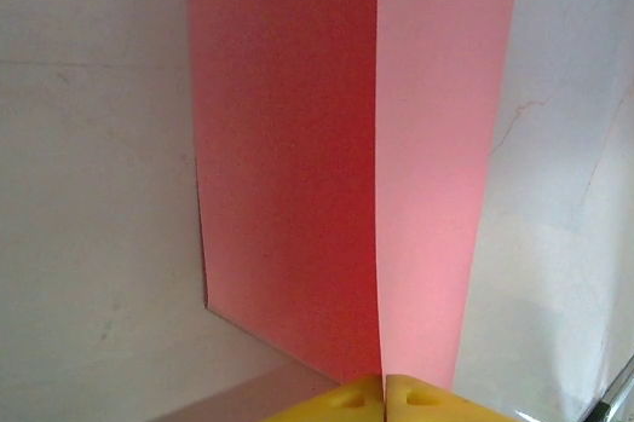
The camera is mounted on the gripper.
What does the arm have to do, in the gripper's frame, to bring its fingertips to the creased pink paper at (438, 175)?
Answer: Right 1.5 centimeters, up 2.5 centimeters, forward 5.9 centimeters
